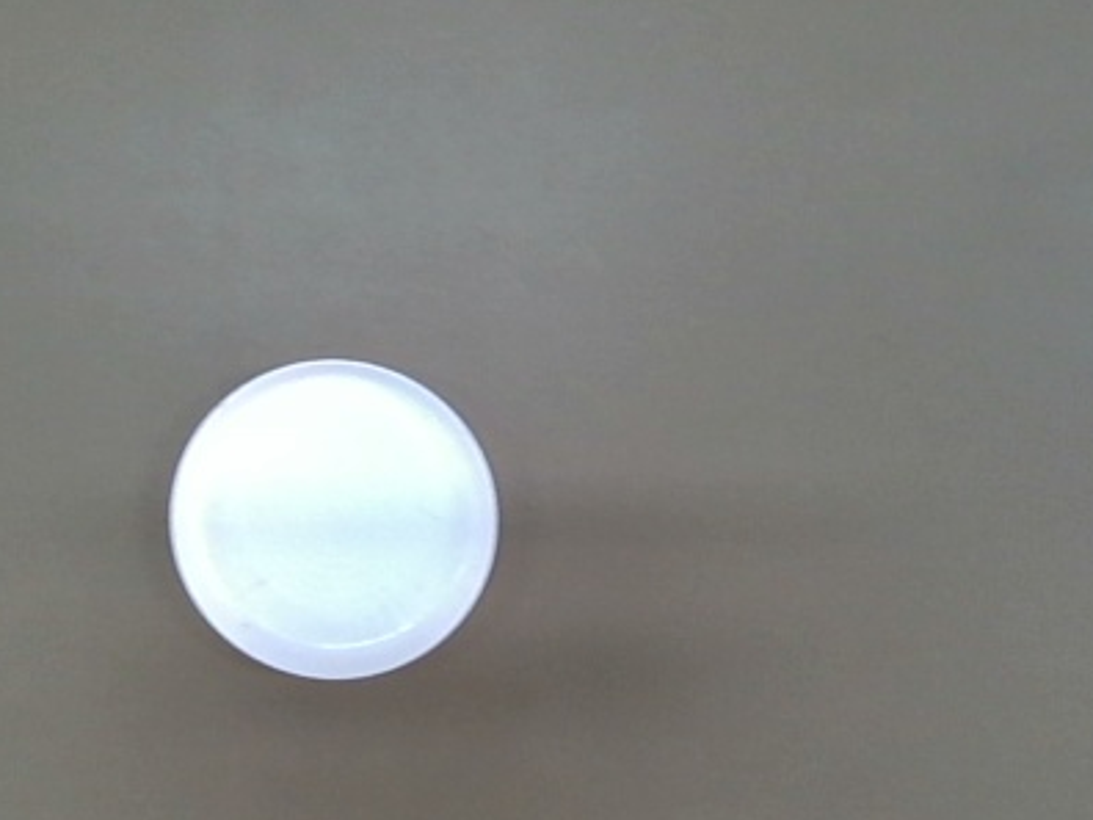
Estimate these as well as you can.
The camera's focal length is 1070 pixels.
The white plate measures nineteen centimetres across.
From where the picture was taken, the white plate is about sixty-two centimetres away.
